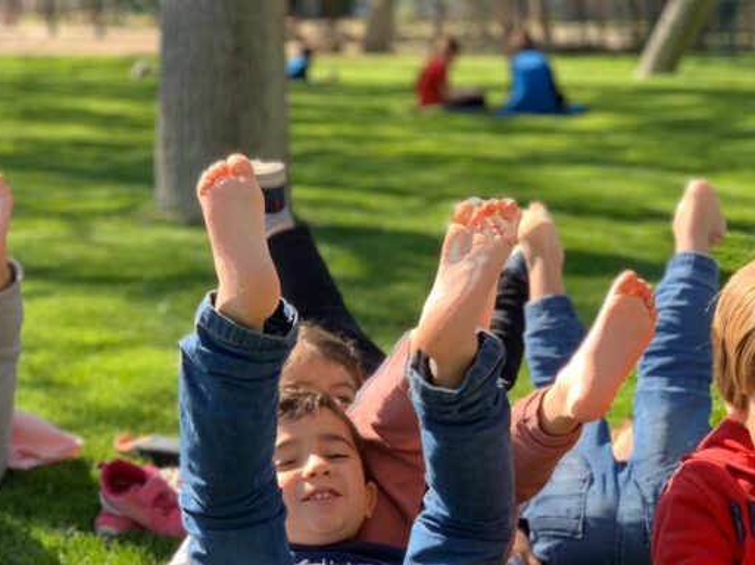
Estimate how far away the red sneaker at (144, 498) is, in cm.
433.6
